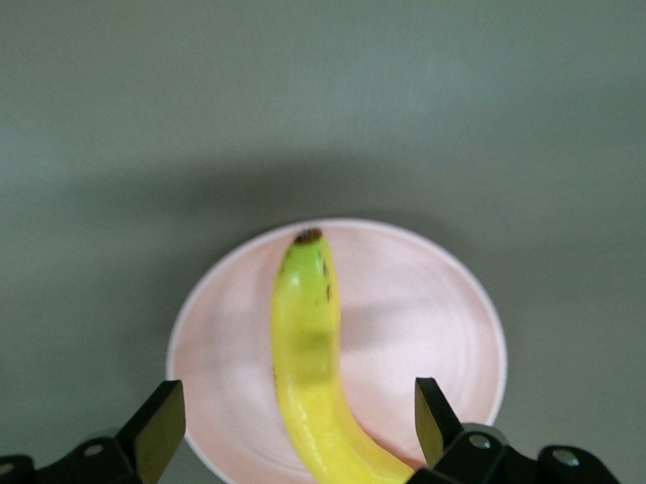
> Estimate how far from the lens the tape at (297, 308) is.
I can't spot any tape.
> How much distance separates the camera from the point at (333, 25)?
The camera is 0.201 meters from the point at (333, 25).
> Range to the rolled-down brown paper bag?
I can't find the rolled-down brown paper bag in this picture.
